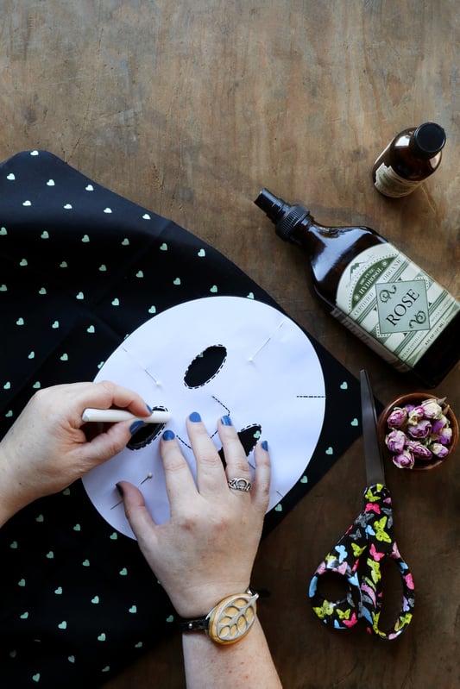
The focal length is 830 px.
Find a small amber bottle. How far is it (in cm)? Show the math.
Position in the image: (408, 159)
Edge pixels: (379, 191), (440, 127)
Size in the image = √((440 - 379)² + (191 - 127)²) = 88 px
Actual size ≈ 7.1 cm
Distance = focal length × actual size / size in the image = 830 × 7.1 / 88 = 67.0 cm
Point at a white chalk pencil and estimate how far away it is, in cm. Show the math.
Position in the image: (123, 416)
Edge pixels: (82, 415), (170, 417)
Size in the image = √((170 - 82)² + (417 - 415)²) = 88 px
Actual size ≈ 6.7 cm
Distance = focal length × actual size / size in the image = 830 × 6.7 / 88 = 63.2 cm
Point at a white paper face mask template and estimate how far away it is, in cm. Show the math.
Position in the image: (233, 388)
Edge pixels: (83, 478), (309, 340)
Size in the image = √((309 - 83)² + (478 - 340)²) = 265 px
Actual size ≈ 22.0 cm
Distance = focal length × actual size / size in the image = 830 × 22.0 / 265 = 68.9 cm
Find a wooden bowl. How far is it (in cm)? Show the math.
Position in the image: (416, 401)
Edge pixels: (387, 404), (450, 455)
Size in the image = √((450 - 387)² + (455 - 404)²) = 81 px
Actual size ≈ 6.5 cm
Distance = focal length × actual size / size in the image = 830 × 6.5 / 81 = 66.6 cm
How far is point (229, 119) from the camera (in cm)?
70.4
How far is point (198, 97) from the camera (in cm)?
70.3
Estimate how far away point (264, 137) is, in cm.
70.3
